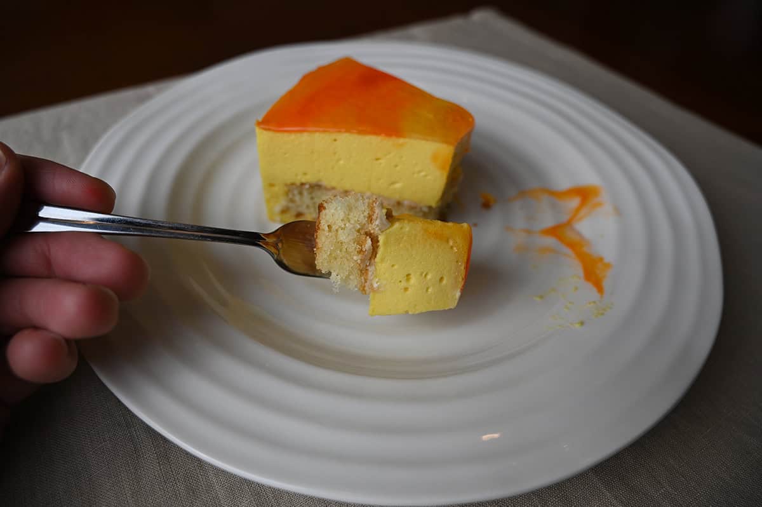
How far does the camera sit from pixel (409, 206)? (in cm)
Answer:
34.8 cm, roughly.
what's the real distance the slice of cake at pixel (360, 143) to pixel (559, 342)
(in cm)
Answer:
Close to 11.5 cm.
depth from camera for pixel (507, 216)
(in cm)
Answer:
Close to 34.8 cm.
the depth at the slice of cake at pixel (360, 143)? (in cm)
Answer:
About 32.4 cm.
What's the camera's distance to pixel (451, 349)? (in cm)
Answer:
Estimated at 28.6 cm.
